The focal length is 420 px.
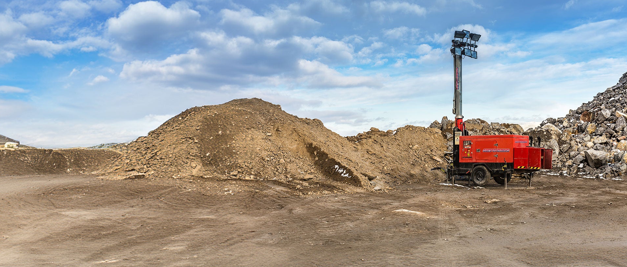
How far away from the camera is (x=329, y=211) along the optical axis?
14.0 meters

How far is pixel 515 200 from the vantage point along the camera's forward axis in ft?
53.4

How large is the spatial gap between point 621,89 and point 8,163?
4336cm

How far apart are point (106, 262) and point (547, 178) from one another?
23.3 meters

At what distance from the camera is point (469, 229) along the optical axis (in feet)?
35.6

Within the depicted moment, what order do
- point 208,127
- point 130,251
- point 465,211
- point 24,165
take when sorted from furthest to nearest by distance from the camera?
point 24,165
point 208,127
point 465,211
point 130,251

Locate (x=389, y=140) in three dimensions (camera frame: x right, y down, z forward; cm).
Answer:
(491, 41, 2779)

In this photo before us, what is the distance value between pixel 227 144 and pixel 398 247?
14032mm

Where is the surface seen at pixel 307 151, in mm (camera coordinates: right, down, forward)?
(-336, 942, 22814)

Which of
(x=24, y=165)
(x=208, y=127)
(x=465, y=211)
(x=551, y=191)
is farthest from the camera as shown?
(x=24, y=165)

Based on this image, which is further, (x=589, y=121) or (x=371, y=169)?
(x=589, y=121)

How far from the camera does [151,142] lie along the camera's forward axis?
906 inches

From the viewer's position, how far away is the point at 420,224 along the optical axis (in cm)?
1148

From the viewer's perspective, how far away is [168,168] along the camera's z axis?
19.7 metres

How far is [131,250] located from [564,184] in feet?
65.0

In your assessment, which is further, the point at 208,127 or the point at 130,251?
the point at 208,127

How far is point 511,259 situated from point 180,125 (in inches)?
761

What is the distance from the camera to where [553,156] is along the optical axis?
27475 mm

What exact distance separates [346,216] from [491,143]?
36.3 ft

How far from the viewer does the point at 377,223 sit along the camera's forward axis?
38.5 ft

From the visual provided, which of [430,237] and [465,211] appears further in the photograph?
[465,211]

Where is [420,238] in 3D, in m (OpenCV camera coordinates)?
(2.43, 2.39, 9.92)

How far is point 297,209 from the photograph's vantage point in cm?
1440
